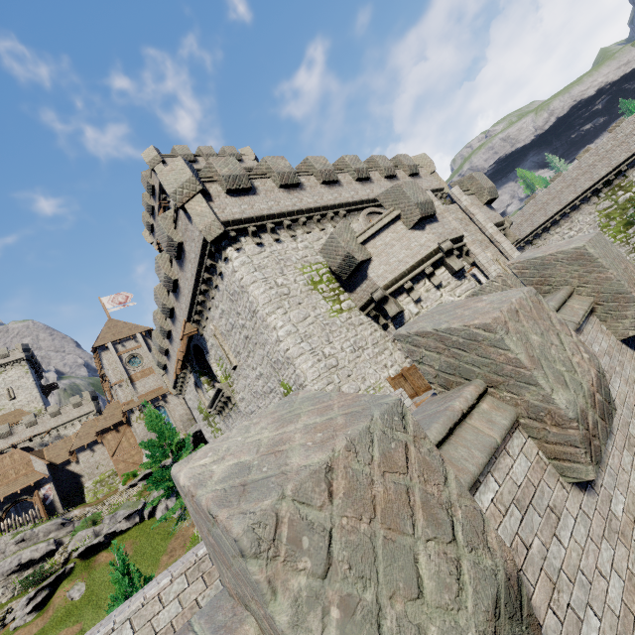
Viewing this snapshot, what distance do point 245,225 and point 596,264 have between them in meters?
12.1

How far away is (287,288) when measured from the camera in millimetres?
13602

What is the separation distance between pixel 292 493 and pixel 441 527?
0.96 meters

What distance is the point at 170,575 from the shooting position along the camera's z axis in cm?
464

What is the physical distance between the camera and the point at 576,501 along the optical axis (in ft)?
10.5

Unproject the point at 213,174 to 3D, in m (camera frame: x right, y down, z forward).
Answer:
(-4.77, -6.59, 14.60)

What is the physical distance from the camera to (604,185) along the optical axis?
29.7 m

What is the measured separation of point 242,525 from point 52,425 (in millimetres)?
65596

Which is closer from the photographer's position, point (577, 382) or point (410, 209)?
point (577, 382)

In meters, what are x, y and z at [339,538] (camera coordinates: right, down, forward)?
(0.11, 1.13, 1.62)

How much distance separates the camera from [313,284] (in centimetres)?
1436

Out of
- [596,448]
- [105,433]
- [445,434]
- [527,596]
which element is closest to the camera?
[527,596]

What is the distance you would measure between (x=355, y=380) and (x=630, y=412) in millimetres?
8701

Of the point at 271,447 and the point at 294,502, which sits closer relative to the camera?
the point at 294,502

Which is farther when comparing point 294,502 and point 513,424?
point 513,424

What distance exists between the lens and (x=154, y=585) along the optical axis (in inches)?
182

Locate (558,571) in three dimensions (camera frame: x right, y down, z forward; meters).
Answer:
(2.03, 2.14, 2.68)

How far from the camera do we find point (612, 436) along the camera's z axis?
13.3ft

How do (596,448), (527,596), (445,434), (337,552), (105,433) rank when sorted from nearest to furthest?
(337,552) < (527,596) < (445,434) < (596,448) < (105,433)

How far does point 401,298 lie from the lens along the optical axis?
1379 centimetres

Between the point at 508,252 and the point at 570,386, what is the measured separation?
14.9m

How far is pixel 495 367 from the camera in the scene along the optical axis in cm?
340

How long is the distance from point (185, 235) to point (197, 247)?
1.28 metres
